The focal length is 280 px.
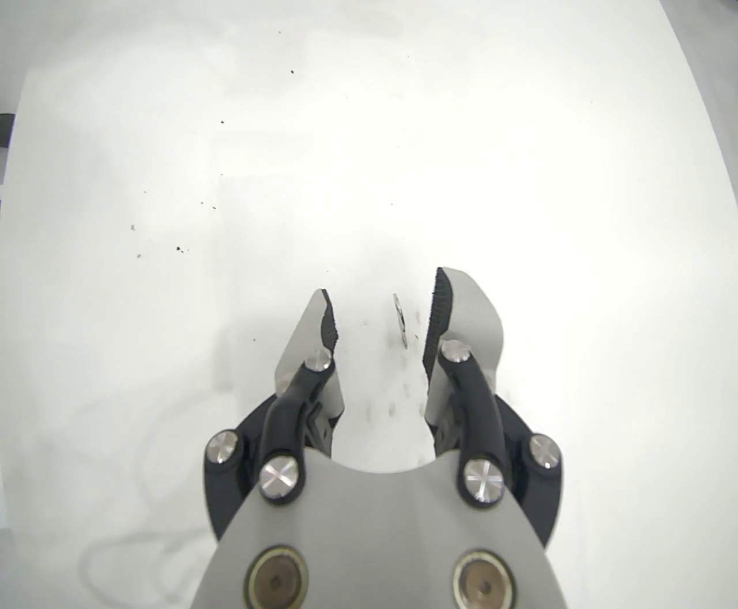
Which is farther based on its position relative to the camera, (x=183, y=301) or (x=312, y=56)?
(x=312, y=56)

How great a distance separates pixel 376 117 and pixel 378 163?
34 mm

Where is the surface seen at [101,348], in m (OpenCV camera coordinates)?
(-0.147, 0.031, 0.134)

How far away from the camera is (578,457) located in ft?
0.535

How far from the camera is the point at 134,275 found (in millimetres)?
141

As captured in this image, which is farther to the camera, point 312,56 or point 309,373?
point 312,56

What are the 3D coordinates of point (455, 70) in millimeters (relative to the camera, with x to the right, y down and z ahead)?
(56, -159, 193)

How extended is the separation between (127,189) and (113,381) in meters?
0.107

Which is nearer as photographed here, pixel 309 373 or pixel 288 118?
pixel 309 373

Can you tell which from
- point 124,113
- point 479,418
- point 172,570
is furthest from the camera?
point 124,113

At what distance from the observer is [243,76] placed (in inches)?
6.63

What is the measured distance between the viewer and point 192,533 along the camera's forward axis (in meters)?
0.127

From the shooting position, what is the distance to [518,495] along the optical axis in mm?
61

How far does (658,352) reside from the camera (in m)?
0.185

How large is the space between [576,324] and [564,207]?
80 millimetres

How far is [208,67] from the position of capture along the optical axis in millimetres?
166

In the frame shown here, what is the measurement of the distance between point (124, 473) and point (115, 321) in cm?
7.8

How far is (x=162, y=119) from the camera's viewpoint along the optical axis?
0.513 ft

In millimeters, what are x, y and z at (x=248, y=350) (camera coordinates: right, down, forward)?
(-68, 32, 144)

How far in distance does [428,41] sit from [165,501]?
1.084ft

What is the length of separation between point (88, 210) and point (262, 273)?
0.109 m

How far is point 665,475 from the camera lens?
17.2cm

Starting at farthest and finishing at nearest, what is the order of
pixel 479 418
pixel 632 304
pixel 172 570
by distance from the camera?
pixel 632 304, pixel 172 570, pixel 479 418
